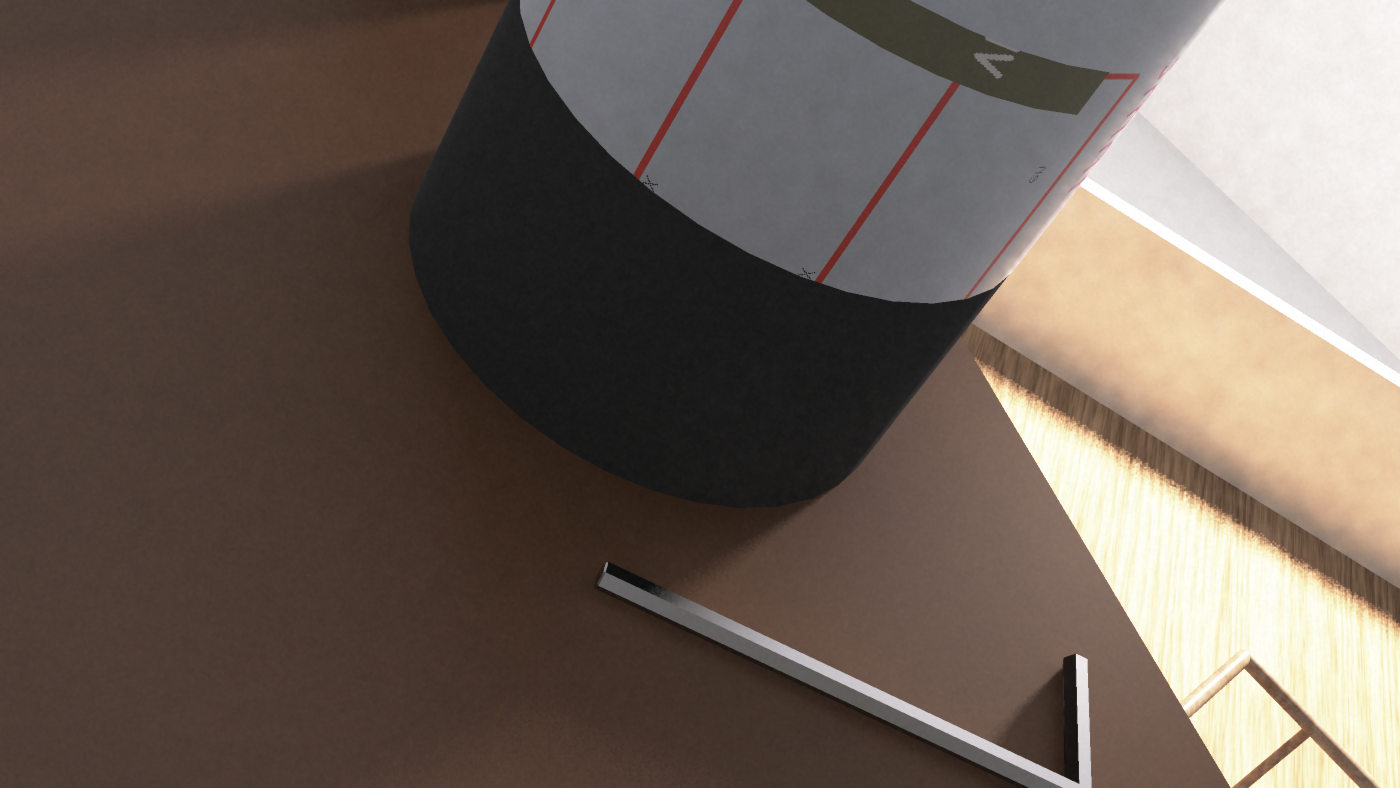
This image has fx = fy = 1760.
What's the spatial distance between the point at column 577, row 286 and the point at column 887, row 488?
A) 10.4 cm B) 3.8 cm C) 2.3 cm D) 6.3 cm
D

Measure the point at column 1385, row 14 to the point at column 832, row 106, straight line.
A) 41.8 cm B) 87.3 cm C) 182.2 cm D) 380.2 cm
D

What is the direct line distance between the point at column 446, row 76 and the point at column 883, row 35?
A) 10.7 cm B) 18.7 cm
A

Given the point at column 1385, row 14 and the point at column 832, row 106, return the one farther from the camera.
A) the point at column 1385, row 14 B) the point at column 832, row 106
A

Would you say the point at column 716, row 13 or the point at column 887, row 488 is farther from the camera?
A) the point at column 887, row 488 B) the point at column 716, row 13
A

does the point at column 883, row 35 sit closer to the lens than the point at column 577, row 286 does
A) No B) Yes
B

